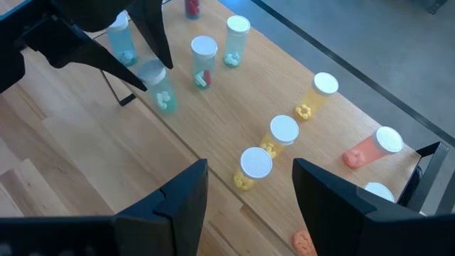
Operator: If this shot were printed on clear film and looked at from the back, would the pink bottle at pixel (382, 144) appear on the left or right of the yellow bottle at pixel (253, 171)?
Robot: left
Operator: If the box drawn around the pink bottle at pixel (382, 144) is expanded until it covers the yellow bottle at pixel (253, 171) too, which vertical edge of the box stays where it was, the right or left one?
Robot: right
